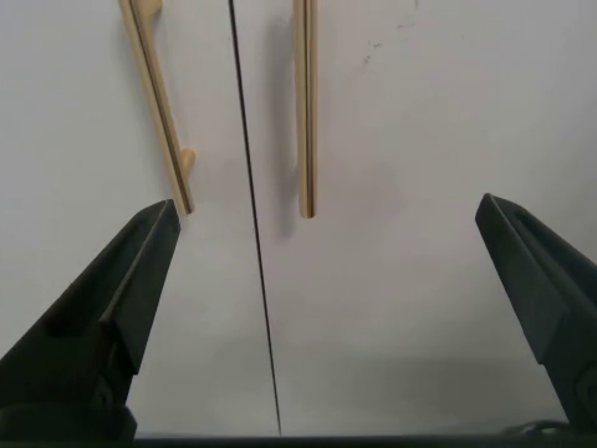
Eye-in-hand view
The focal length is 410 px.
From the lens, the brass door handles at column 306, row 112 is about 20 centimetres away.
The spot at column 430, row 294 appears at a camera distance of 33 centimetres.
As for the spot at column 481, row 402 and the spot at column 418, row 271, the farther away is the spot at column 481, row 402.
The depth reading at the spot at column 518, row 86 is 21 centimetres.
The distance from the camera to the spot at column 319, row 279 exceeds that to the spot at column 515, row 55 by 12 centimetres.
